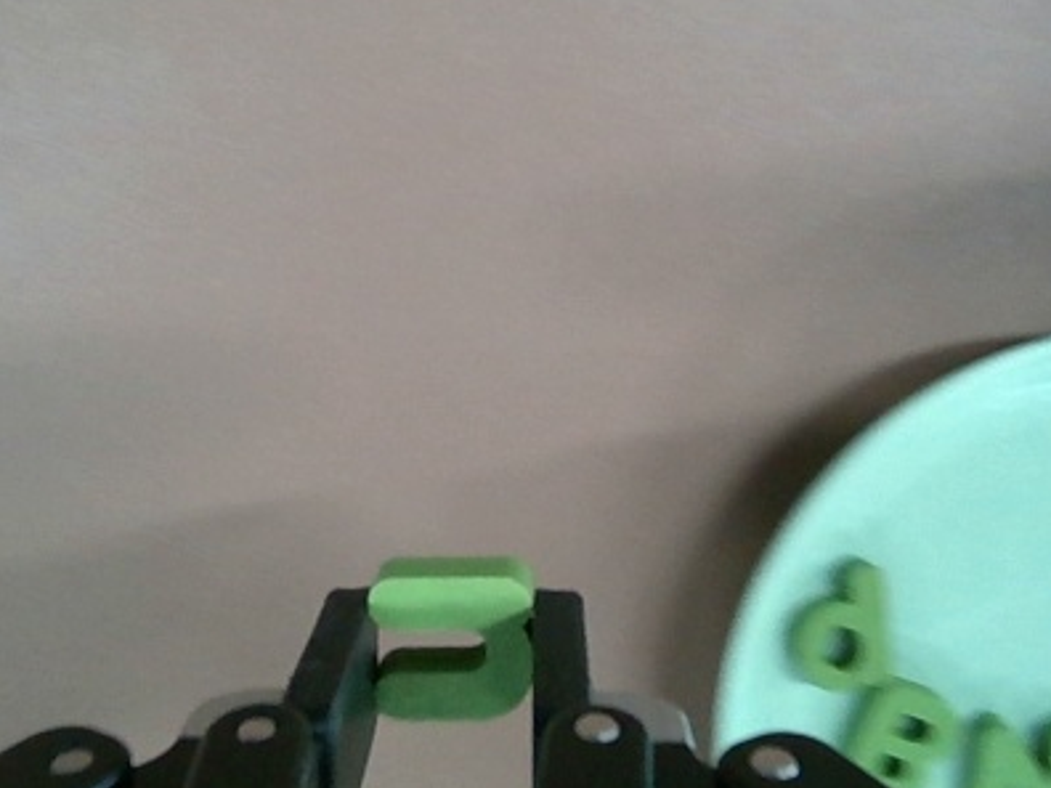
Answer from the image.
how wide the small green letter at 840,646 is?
Looks like 2.4cm.
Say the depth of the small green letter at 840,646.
It's roughly 26.6cm from the lens.
